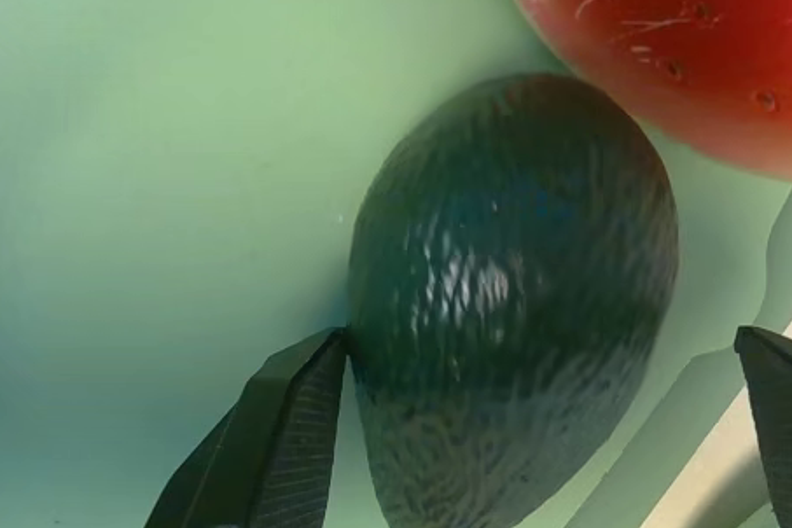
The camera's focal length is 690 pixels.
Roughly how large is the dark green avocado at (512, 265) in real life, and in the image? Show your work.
True span: about 8.3 cm
Edge pixels: (507, 80), (521, 520)
Apparent span = sqrt((521 - 507)^2 + (520 - 80)^2) = 440 px
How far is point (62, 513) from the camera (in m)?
0.131
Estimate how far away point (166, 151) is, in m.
0.125
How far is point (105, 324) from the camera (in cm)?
12.7
